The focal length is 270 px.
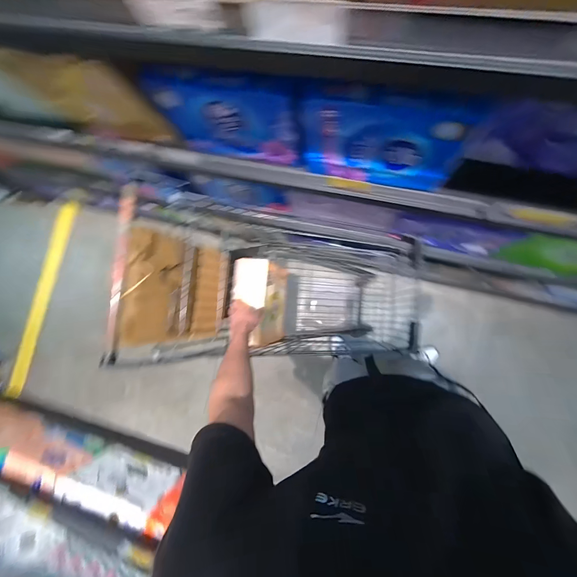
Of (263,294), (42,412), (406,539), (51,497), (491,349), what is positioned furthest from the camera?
(42,412)

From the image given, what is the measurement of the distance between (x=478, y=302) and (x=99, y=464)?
190.4 cm

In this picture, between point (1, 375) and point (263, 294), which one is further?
point (1, 375)

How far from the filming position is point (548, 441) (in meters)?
1.25

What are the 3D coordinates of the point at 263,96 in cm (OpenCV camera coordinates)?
(-4.3, -32.7, 45.4)

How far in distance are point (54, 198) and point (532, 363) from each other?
2.86m

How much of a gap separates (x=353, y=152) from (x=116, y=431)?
5.905 feet

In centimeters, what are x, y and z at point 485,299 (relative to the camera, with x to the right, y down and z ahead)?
(91.3, 5.2, 123.7)

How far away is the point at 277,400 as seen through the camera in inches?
53.21

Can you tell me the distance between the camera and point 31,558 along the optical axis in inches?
35.57

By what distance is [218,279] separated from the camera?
800 millimetres

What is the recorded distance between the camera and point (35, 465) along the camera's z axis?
1.18 metres

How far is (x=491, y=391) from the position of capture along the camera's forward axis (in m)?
1.34

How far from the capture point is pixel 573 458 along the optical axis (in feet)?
3.90

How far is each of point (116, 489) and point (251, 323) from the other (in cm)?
109.3

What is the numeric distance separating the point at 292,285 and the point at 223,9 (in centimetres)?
98.6

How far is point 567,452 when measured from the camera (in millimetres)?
1204

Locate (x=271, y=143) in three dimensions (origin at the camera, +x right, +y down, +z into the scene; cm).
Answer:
(-3.6, -29.7, 54.8)

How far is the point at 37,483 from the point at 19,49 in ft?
4.92

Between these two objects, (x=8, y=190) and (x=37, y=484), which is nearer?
(x=37, y=484)

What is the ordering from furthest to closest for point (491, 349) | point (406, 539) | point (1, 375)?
point (1, 375)
point (491, 349)
point (406, 539)

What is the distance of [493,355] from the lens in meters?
1.32

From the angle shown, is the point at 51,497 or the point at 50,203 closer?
the point at 51,497
